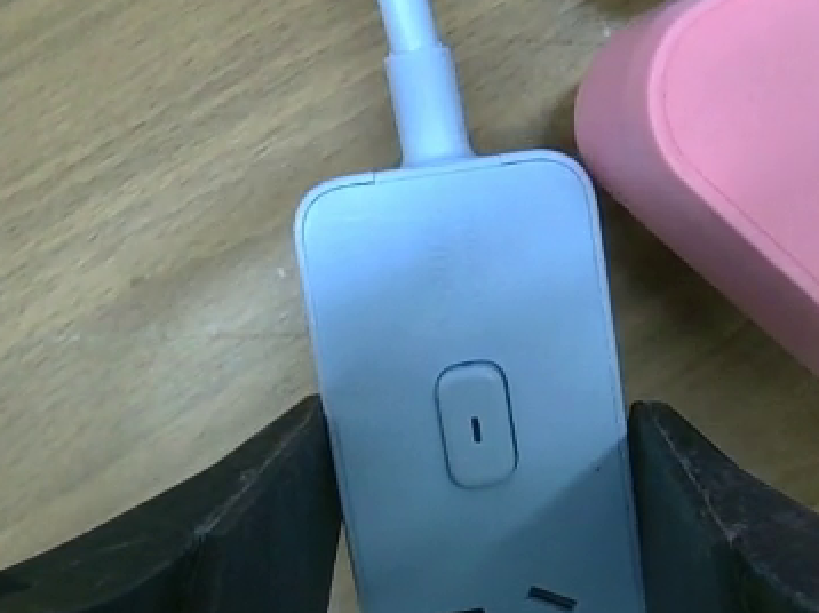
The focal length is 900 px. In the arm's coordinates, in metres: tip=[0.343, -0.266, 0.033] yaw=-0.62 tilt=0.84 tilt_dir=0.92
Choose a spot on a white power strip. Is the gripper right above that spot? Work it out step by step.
White power strip: pixel (456, 275)
Going straight down, the gripper lands at: (490, 414)
Gap right in the picture ≈ -0.004 m
Gap up in the picture ≈ 0.023 m
Picture right, in the arm's axes = (cos(yaw), sin(yaw)) = (cos(-0.62), sin(-0.62)) = (0.814, -0.581)
Picture up, in the arm's axes = (-sin(yaw), cos(yaw)) = (0.581, 0.814)
Move = gap right × picture right + gap up × picture up = -0.004 × (0.814, -0.581) + 0.023 × (0.581, 0.814) = (0.010, 0.021) m
New position = tip + move = (0.343, -0.266) + (0.010, 0.021) = (0.353, -0.245) m
Length of the move = √(0.010² + 0.021²) = 0.023 m
Lined up (within 0.02 m)? 0.023 ≥ 0.02, so no
